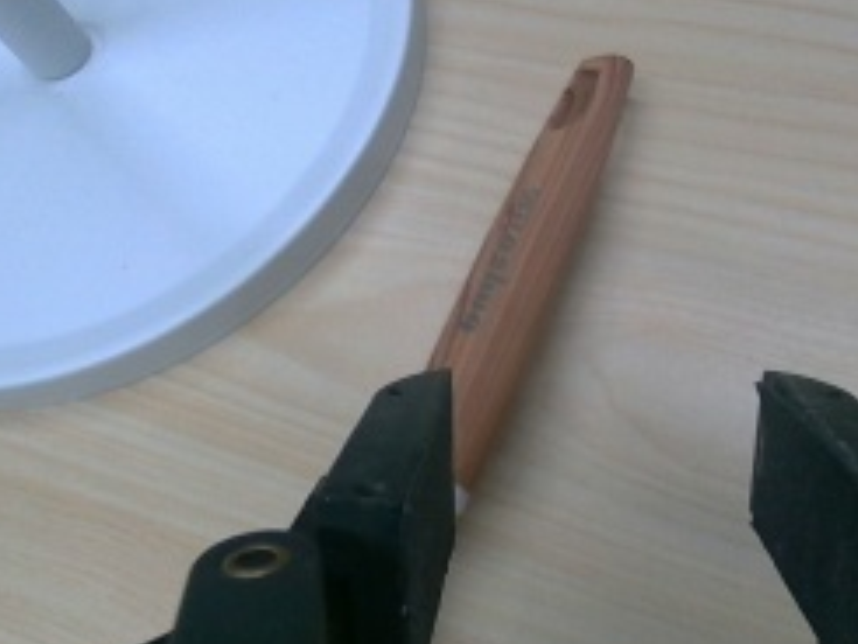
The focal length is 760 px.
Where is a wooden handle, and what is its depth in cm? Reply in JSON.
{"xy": [488, 337], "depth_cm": 16.0}
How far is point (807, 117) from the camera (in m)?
0.197
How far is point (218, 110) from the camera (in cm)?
20.7
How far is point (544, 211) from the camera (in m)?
0.171
